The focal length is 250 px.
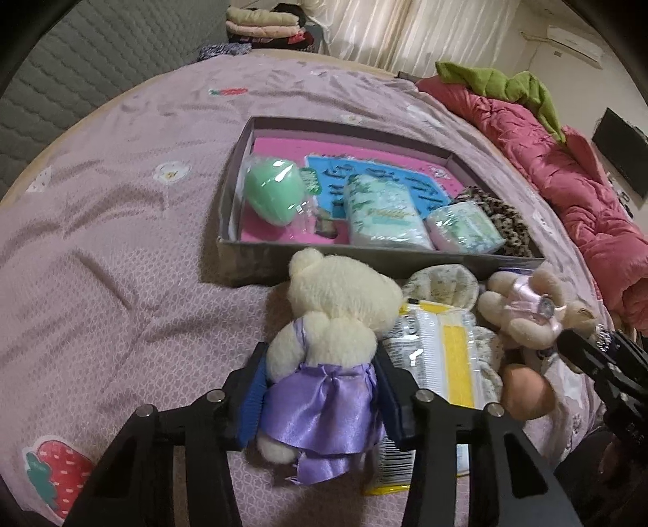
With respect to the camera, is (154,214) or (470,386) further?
(154,214)

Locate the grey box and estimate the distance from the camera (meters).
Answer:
(283,249), 0.125 meters

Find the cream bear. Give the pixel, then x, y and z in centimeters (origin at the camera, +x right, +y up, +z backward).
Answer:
(335, 324), at (0.6, -1.7, -10.3)

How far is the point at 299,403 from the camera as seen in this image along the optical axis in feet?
0.28

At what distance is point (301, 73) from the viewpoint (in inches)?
19.15

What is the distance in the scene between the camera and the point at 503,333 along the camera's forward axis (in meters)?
0.14

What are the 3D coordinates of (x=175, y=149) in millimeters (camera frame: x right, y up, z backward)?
(-161, 149, -212)

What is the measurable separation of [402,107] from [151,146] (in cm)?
53.6

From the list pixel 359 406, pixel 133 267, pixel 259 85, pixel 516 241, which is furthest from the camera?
pixel 259 85

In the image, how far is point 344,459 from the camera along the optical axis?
78 mm

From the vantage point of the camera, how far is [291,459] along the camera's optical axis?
8.0 cm

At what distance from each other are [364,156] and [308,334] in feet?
0.86

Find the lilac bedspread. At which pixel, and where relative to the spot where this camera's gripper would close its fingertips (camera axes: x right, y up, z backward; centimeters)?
(121,251), offset (-13.0, 5.5, 0.9)

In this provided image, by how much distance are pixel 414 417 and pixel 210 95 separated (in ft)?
1.68

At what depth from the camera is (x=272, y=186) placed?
0.489 ft

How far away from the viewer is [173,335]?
0.376ft

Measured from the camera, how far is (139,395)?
92 mm

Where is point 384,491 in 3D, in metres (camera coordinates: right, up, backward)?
(0.034, -0.110, -0.094)

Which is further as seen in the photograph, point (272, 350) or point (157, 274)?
point (157, 274)

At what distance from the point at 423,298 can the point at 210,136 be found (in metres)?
0.29
